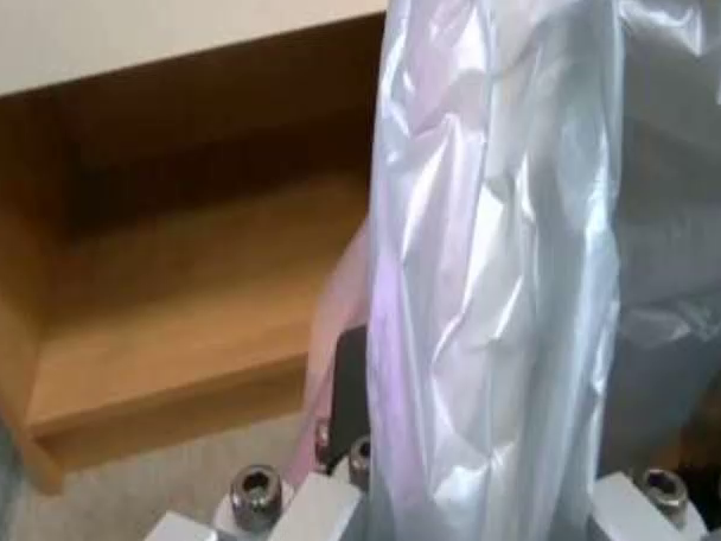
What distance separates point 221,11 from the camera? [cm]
34.4 centimeters
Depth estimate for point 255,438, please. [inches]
21.0 inches
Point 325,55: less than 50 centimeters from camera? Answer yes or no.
no
